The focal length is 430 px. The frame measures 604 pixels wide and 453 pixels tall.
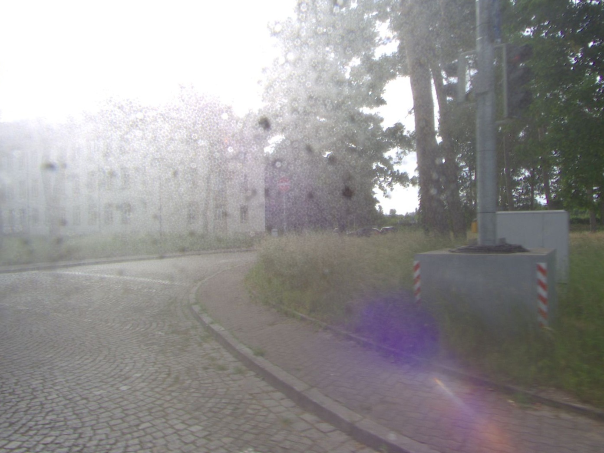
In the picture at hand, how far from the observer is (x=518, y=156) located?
1540 cm

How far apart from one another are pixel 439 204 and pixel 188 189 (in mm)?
36891

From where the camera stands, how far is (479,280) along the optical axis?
15.2 feet

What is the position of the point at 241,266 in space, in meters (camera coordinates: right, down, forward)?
(-2.40, 1.51, 17.02)

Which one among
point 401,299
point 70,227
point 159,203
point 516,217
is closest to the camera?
point 401,299

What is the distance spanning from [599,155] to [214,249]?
867 inches

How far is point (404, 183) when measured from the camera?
887 inches

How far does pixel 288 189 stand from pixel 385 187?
6.62 m

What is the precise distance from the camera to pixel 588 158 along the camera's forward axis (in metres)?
14.0

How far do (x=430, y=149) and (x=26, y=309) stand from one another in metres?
10.0

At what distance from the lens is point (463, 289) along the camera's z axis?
4.69 metres

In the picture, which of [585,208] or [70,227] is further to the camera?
[70,227]

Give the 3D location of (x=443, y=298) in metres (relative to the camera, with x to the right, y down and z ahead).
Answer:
(1.60, 0.78, 4.78)

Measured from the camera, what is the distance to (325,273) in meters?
7.56

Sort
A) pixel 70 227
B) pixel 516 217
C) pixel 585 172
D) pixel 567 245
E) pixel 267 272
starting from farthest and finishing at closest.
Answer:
1. pixel 70 227
2. pixel 585 172
3. pixel 267 272
4. pixel 516 217
5. pixel 567 245

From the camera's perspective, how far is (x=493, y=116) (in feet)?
16.7

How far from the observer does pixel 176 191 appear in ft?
143

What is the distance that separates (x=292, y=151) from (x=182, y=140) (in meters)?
28.5

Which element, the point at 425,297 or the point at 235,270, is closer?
the point at 425,297

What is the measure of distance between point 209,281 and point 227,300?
320cm

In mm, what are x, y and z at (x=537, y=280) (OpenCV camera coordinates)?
(2406, 532, 4296)

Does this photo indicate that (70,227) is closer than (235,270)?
No

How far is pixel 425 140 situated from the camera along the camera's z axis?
11496mm
